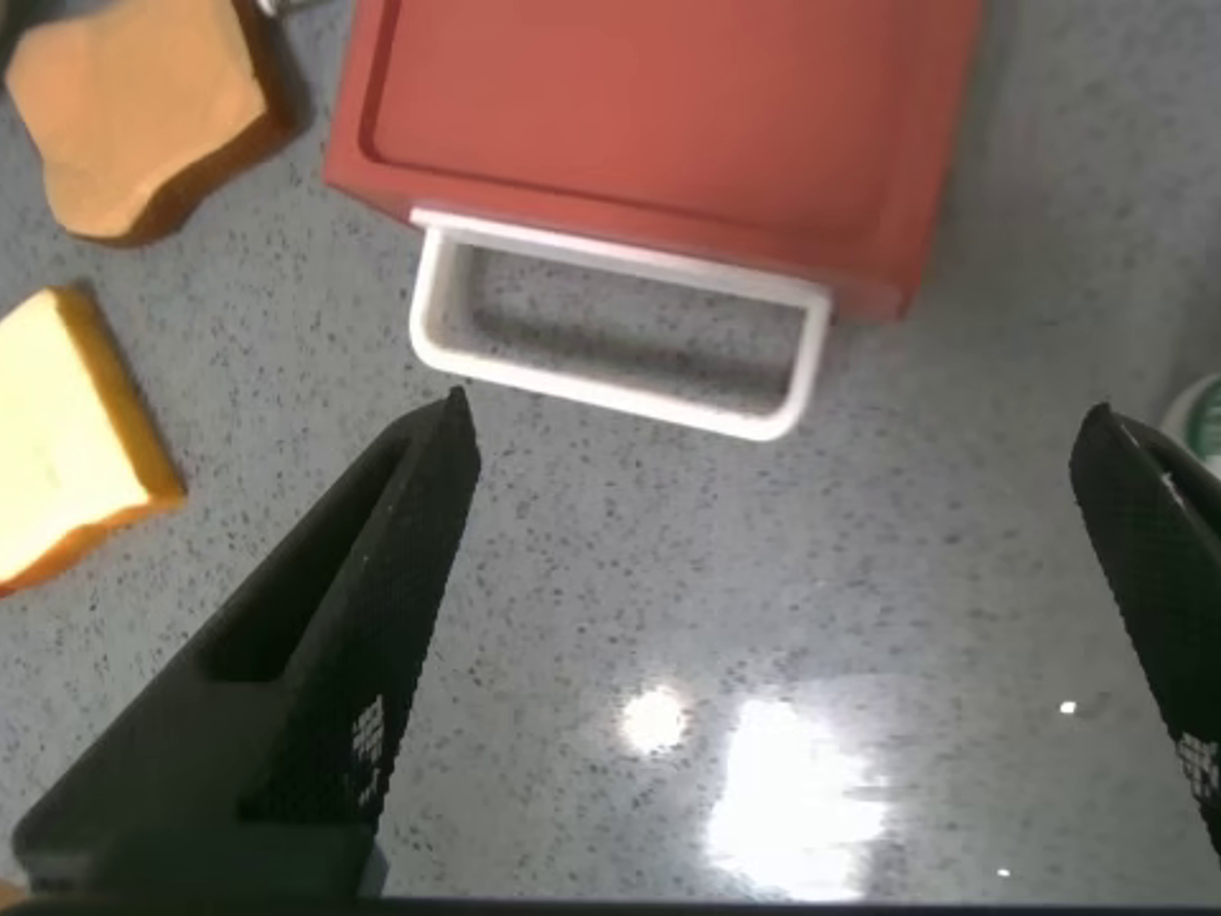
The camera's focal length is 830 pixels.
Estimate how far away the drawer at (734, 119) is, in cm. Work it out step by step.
Physical size ≈ 19.4 cm
Edge pixels: (351, 40), (947, 163)
Size in the image = √((947 − 351)² + (163 − 40)²) = 609 px
Depth = focal length × physical size / size in the image = 830 × 19.4 / 609 = 26.4 cm
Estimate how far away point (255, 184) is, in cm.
35.8
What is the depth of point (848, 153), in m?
0.243
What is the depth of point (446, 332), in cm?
34.3
